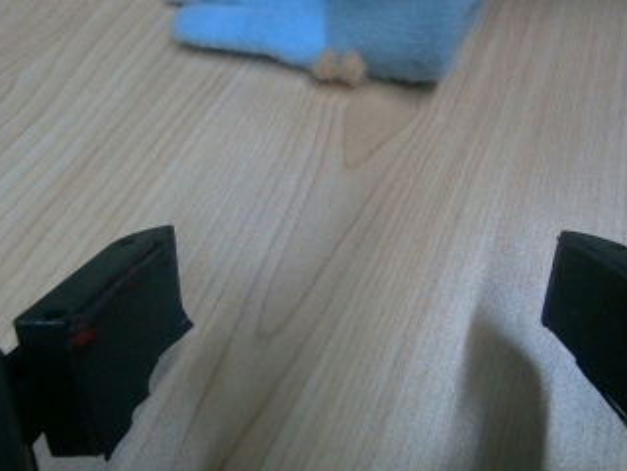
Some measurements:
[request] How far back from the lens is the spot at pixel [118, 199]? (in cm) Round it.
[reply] about 13 centimeters
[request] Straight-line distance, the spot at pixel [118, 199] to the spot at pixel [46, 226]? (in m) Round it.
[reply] about 0.02 meters
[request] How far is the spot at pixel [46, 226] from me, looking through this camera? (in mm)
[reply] about 127 millimeters
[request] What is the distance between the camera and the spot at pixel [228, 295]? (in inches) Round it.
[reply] about 4 inches
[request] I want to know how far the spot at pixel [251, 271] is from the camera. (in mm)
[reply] about 117 millimeters
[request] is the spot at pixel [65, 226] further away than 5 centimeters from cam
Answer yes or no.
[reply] yes
